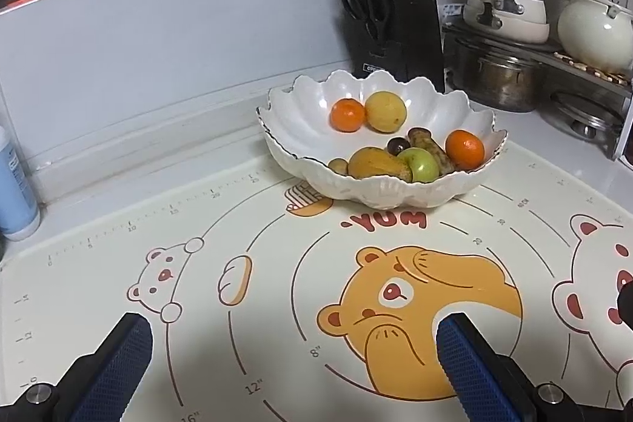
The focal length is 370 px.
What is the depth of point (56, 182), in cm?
40.5
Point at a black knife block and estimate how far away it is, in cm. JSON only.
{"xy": [399, 26], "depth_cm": 46.7}
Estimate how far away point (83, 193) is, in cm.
42.2
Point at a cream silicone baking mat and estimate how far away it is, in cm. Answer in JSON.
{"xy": [238, 408], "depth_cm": 21.8}
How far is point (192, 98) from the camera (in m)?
0.483
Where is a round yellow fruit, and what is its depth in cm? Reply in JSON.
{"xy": [385, 111], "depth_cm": 45.9}
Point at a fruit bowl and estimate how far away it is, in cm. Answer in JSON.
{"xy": [299, 117], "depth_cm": 47.8}
